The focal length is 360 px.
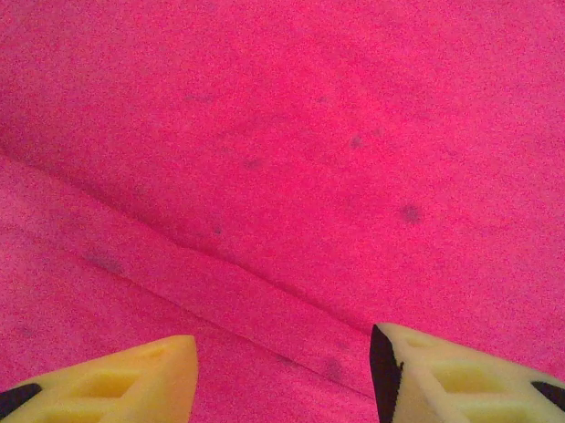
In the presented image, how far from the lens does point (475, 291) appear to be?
181 mm

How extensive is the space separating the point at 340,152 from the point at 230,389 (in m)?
0.117

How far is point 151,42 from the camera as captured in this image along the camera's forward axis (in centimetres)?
14.7

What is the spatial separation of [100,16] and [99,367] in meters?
0.137

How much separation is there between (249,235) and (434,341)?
92 mm

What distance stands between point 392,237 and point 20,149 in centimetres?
16.2

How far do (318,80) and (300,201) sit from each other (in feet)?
0.182

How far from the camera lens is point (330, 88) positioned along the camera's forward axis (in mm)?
163

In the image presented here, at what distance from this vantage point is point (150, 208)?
0.487ft

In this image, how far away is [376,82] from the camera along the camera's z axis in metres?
0.168

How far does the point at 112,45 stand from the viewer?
0.144m

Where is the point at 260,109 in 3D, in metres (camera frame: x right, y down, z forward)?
(-0.010, -0.045, 0.157)

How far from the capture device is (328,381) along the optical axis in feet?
0.545

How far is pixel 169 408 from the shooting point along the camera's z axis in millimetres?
72

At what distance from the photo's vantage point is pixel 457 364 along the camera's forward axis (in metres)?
0.070

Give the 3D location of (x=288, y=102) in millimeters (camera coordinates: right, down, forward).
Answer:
(3, -48, 159)

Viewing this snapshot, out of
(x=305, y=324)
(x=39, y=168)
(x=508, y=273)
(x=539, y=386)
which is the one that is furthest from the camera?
(x=508, y=273)

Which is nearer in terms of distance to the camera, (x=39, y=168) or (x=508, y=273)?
(x=39, y=168)

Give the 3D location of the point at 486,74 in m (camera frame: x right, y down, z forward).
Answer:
(0.102, -0.069, 0.180)

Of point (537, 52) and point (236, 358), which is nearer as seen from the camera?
point (236, 358)

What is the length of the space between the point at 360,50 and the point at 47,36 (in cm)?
13.2

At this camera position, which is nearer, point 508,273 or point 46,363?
point 46,363

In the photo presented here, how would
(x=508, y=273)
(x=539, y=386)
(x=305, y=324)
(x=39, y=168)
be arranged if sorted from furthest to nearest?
1. (x=508, y=273)
2. (x=305, y=324)
3. (x=39, y=168)
4. (x=539, y=386)
